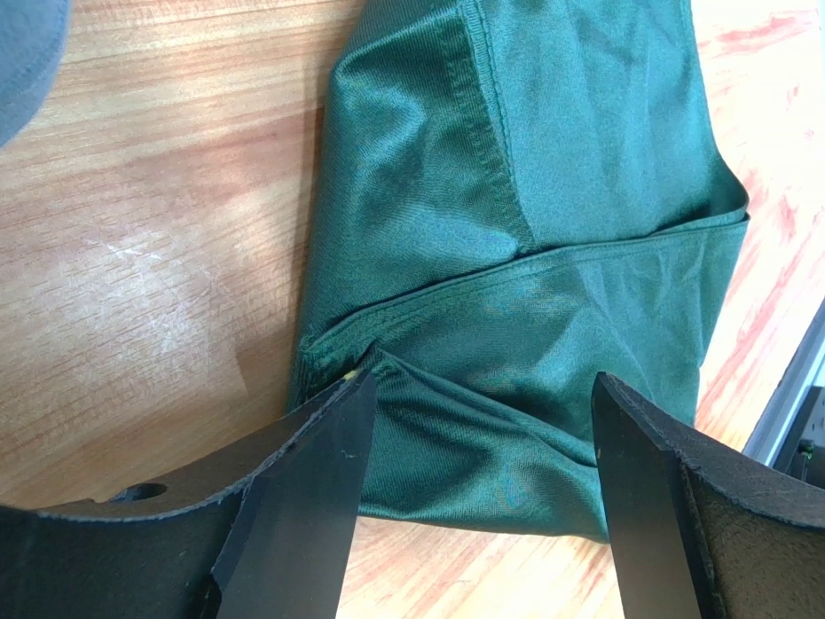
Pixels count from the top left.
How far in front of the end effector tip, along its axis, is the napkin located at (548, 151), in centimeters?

About 10.0 centimeters along the axis.

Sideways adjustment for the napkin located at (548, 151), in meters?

Roughly 0.024 meters right for the napkin located at (548, 151).

